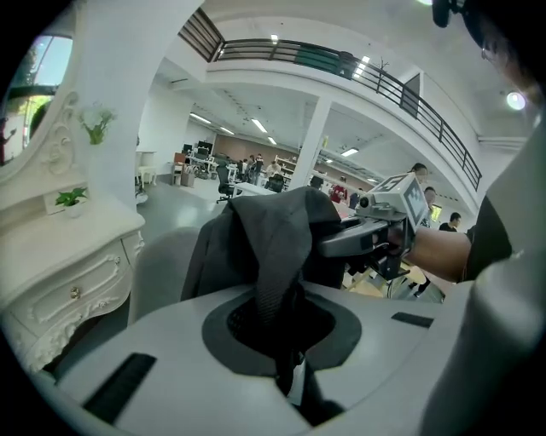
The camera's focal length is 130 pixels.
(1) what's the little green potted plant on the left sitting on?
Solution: it's sitting on the ornate white dresser.
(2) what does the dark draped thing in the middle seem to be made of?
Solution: some kind of fabric
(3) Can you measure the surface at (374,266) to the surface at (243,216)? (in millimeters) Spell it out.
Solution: one hundred ninety-seven millimetres
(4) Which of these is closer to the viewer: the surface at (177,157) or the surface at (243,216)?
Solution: the surface at (243,216)
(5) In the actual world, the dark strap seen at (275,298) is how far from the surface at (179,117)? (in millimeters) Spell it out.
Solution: four thousand five hundred six millimetres
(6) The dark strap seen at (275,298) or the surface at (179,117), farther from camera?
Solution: the surface at (179,117)
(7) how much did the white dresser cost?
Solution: i can't tell its price from a photo.
